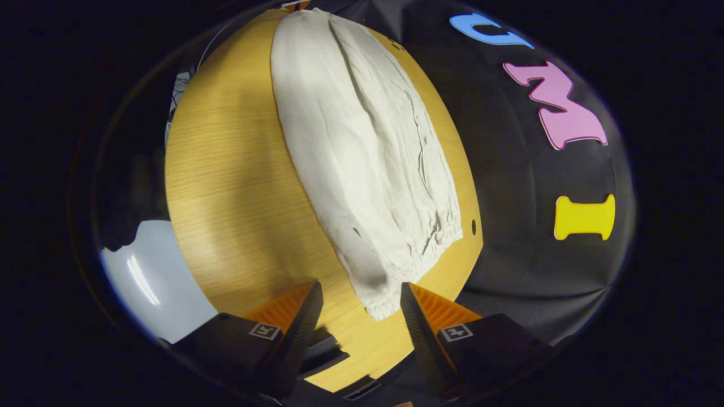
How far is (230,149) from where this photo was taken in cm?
10.4

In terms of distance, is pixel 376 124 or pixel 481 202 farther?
pixel 481 202

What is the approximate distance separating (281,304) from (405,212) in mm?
188

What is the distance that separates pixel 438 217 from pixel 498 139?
508mm

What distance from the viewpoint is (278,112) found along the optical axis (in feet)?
0.436

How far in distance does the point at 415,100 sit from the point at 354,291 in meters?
0.450

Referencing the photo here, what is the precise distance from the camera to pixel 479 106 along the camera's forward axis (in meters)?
0.489

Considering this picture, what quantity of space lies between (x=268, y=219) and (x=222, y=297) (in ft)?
0.258

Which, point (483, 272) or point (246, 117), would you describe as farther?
point (483, 272)

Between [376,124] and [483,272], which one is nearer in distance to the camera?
[376,124]

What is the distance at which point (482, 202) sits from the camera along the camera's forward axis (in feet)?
2.101

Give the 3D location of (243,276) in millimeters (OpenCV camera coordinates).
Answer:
(-85, 55, 101)

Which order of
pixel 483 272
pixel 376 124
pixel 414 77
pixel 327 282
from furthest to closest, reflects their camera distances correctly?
pixel 483 272, pixel 414 77, pixel 376 124, pixel 327 282

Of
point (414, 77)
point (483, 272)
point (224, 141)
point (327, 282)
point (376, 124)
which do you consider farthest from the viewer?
point (483, 272)

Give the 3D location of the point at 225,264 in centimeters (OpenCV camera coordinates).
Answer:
(-9.5, 4.4, 9.3)

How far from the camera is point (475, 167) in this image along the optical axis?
2.046 ft

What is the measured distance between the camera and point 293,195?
14.0 cm

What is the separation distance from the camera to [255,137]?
0.119 m

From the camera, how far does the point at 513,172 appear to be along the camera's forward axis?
476 millimetres

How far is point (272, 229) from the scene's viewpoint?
12.3 centimetres

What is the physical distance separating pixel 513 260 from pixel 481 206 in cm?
30.0

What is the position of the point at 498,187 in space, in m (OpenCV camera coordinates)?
(0.520, -0.091, 0.555)

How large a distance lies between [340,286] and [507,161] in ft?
2.283
